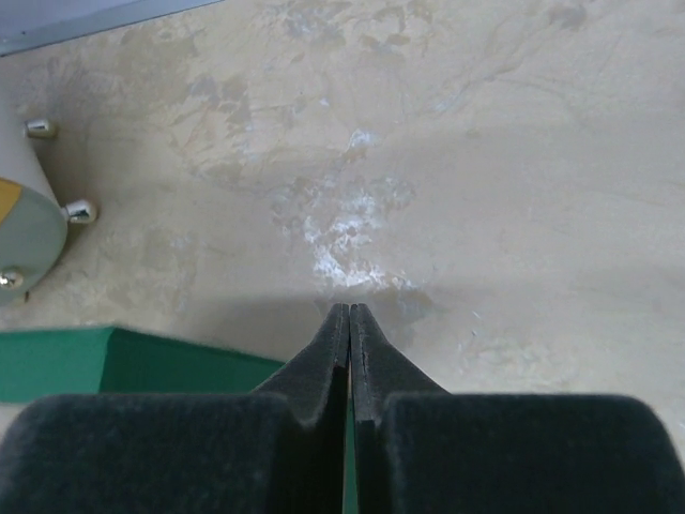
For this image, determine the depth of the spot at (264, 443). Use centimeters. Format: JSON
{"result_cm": 3.2}
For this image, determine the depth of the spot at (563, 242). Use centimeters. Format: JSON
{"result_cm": 29.4}
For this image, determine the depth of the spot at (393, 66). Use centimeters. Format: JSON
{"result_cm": 35.2}
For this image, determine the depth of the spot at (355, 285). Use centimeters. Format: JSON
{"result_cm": 35.8}
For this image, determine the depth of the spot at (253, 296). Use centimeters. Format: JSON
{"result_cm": 40.0}
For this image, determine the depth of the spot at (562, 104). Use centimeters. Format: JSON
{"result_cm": 29.8}
